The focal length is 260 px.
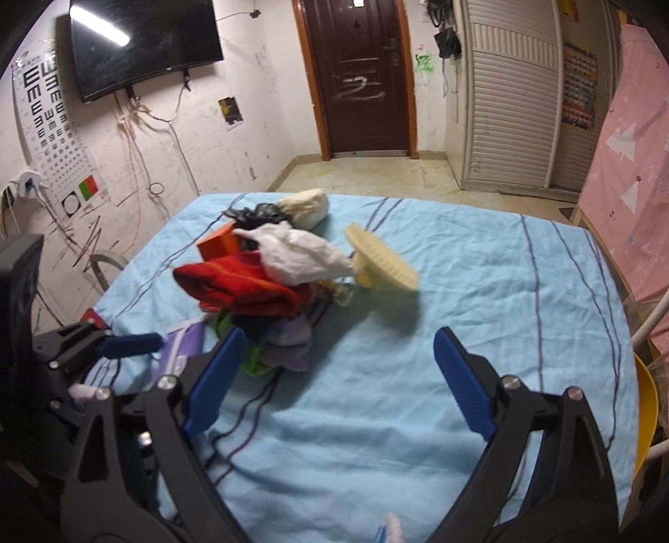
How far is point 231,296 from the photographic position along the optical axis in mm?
124

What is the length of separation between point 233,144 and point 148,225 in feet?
2.78

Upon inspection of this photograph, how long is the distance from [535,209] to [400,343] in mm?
1926

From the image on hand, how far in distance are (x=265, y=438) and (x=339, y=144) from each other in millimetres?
2513

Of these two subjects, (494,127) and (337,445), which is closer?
(337,445)

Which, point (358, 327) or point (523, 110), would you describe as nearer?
point (358, 327)

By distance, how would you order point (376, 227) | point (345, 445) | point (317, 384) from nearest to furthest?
point (345, 445), point (317, 384), point (376, 227)

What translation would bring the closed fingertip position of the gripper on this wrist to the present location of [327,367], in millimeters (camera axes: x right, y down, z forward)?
(-8, 30, 26)

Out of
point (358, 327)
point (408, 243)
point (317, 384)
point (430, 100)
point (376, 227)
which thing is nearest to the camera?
point (317, 384)

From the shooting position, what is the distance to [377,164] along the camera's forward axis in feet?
7.13

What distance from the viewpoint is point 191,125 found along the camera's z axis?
3.461ft

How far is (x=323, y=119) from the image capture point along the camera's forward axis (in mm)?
2093

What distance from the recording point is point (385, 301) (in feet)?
0.61

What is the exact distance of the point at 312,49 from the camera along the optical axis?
1644 mm

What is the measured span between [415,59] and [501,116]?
2.908 ft

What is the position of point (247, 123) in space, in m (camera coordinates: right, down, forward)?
(-0.652, -1.006, 1.570)

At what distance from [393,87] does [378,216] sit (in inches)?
85.21

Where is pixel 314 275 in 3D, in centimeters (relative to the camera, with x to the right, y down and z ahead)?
(-1.5, 0.8, 15.8)

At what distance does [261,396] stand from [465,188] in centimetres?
196.2

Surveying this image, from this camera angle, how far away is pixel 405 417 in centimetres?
12.4

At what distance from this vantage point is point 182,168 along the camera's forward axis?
105.3 cm

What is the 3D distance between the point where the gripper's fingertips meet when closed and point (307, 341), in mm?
37

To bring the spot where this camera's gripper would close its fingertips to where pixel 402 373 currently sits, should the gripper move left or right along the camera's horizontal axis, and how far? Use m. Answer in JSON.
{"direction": "right", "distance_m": 0.038}

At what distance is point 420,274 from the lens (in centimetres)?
20.1

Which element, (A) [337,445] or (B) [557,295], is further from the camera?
(B) [557,295]

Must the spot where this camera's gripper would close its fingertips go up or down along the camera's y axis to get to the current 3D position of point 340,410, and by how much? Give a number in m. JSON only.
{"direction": "down", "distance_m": 0.049}

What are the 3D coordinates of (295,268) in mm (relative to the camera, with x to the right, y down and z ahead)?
(-25, 3, 149)
